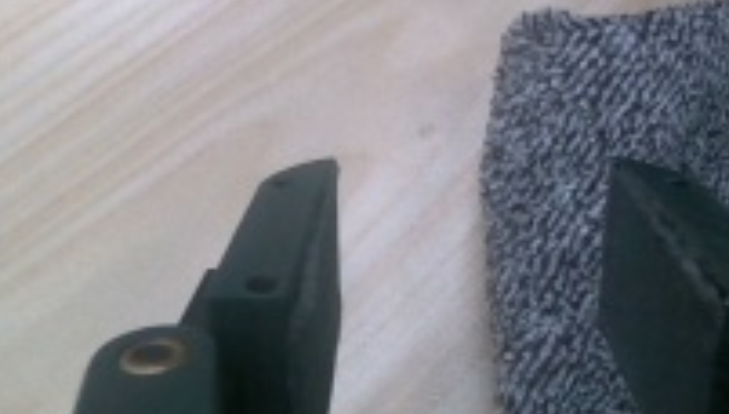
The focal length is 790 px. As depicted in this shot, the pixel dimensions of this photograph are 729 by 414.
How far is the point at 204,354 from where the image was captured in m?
0.075

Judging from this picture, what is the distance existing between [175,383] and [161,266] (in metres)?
0.096

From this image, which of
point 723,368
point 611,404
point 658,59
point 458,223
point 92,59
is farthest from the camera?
point 92,59

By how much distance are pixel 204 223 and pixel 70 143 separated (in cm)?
3.7

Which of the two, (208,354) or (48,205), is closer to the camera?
(208,354)

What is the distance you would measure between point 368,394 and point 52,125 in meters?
0.093

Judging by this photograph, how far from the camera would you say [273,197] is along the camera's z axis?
98 millimetres

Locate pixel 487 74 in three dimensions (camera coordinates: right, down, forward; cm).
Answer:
(2.9, -3.1, 18.0)

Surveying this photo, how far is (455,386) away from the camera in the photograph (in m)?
0.151

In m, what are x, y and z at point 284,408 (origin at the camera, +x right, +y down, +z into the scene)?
(-0.008, 0.019, 0.078)

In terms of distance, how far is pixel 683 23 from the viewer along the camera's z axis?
0.147 meters

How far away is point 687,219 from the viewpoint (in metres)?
0.076

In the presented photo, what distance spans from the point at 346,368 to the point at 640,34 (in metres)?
0.085

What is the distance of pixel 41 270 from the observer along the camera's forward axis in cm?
16.4

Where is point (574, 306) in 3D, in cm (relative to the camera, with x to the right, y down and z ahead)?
(3.2, 1.5, 12.0)

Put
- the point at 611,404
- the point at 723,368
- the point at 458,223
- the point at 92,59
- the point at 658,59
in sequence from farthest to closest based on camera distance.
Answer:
the point at 92,59 > the point at 458,223 > the point at 658,59 > the point at 611,404 > the point at 723,368

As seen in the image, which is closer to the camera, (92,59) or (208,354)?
(208,354)

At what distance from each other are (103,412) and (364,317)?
0.305 ft

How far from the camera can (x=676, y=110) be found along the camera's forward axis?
5.54 inches

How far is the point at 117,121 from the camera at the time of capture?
0.587 ft

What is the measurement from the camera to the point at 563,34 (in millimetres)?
149

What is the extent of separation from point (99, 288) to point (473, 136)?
85 mm

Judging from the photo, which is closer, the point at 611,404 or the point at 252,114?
the point at 611,404
